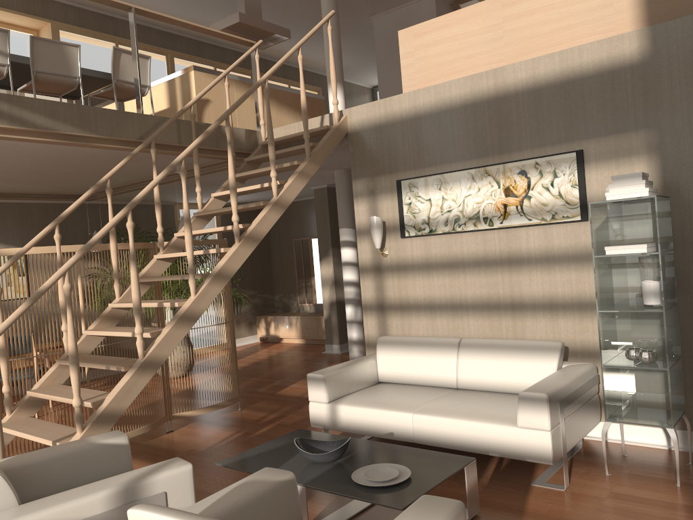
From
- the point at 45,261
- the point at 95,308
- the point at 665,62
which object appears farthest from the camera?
the point at 95,308

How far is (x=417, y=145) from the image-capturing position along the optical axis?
4.93 metres

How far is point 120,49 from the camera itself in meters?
5.62

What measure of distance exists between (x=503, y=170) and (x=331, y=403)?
211 cm

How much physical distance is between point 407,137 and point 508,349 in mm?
1951

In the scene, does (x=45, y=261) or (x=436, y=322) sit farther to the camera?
(x=45, y=261)

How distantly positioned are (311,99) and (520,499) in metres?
6.18

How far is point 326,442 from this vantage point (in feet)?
11.0

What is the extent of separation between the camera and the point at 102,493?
2.32m

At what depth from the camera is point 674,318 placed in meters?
3.47

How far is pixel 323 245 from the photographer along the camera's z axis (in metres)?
8.61

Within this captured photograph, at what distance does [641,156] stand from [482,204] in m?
1.15

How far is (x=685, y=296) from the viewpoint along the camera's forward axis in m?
3.78

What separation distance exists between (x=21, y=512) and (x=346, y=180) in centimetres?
536

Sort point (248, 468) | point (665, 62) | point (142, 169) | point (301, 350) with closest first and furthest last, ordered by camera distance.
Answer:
point (248, 468), point (665, 62), point (142, 169), point (301, 350)

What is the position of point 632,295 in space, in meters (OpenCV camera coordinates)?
(1.77, 0.22, 3.71)

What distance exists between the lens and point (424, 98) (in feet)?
15.9

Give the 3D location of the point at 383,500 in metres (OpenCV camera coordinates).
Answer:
(0.17, 1.08, 2.69)

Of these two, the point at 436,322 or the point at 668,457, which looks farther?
the point at 436,322

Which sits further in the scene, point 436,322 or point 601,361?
point 436,322

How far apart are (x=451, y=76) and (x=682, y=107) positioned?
5.90 ft

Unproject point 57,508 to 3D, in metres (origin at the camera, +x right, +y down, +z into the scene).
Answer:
(-1.06, 0.92, 2.21)

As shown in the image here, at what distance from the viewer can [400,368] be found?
179 inches
